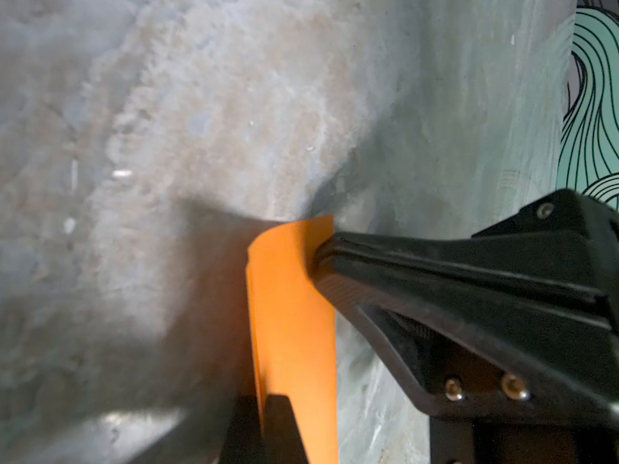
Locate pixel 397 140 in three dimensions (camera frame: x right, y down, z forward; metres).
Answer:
(0.037, -0.037, 0.152)

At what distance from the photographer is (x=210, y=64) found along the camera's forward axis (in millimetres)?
79

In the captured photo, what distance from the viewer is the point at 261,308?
0.097 m

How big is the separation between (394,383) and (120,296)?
15.3 cm

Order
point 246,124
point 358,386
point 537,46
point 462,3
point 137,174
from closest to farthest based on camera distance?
1. point 137,174
2. point 246,124
3. point 358,386
4. point 462,3
5. point 537,46

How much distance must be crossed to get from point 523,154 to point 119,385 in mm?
381

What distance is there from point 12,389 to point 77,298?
0.018 m

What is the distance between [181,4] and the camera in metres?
0.071

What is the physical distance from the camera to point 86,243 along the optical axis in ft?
0.204

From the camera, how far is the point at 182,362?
3.24 inches

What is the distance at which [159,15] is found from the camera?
0.223ft

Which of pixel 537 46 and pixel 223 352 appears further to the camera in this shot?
pixel 537 46

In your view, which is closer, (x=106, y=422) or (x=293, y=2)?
(x=106, y=422)

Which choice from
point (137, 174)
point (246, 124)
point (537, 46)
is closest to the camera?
point (137, 174)

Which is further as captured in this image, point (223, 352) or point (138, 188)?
point (223, 352)

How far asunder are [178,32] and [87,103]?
2.6 centimetres

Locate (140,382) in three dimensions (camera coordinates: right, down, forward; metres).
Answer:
(-0.039, 0.033, 0.074)

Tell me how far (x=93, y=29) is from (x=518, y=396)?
0.132 metres

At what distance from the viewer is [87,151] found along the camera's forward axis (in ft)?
0.198

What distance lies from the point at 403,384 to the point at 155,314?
0.093 m

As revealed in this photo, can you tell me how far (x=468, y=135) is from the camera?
22.2 cm

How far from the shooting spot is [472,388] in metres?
0.113

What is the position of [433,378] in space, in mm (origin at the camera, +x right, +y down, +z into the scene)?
(41, 47, 124)
